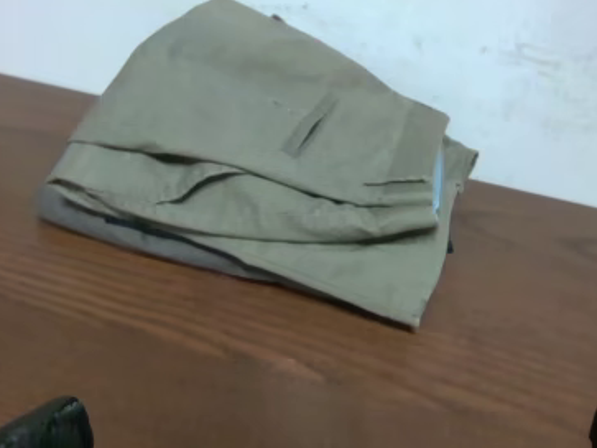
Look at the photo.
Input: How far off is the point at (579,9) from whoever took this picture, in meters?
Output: Around 0.49 m.
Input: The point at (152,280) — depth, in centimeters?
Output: Around 38 cm.
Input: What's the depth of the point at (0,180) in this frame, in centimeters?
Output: Around 47 cm.
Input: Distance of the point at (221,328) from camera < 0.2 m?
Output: Nope.
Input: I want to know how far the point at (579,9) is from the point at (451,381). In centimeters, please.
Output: Around 38 cm.
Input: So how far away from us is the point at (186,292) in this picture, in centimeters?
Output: Around 37 cm.
